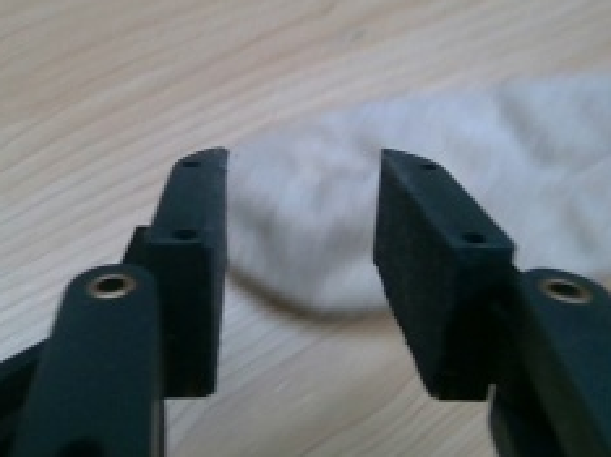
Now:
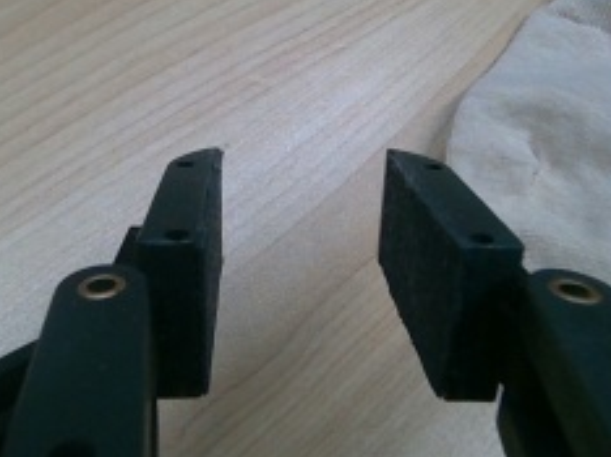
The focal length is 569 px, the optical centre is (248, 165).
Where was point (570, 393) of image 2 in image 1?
on the gripper
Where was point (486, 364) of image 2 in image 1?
on the gripper
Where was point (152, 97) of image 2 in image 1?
[282, 159]
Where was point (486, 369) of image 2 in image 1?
on the gripper
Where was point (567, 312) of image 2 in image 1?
on the gripper
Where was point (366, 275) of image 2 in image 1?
hidden
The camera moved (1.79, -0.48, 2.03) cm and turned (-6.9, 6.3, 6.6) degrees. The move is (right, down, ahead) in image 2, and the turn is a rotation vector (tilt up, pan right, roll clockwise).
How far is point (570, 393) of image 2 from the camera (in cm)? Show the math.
In image 1: it moves with the camera, so can't triangulate
Estimated depth ≈ 5.5 cm
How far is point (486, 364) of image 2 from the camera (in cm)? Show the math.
In image 1: it moves with the camera, so can't triangulate
Estimated depth ≈ 7.5 cm
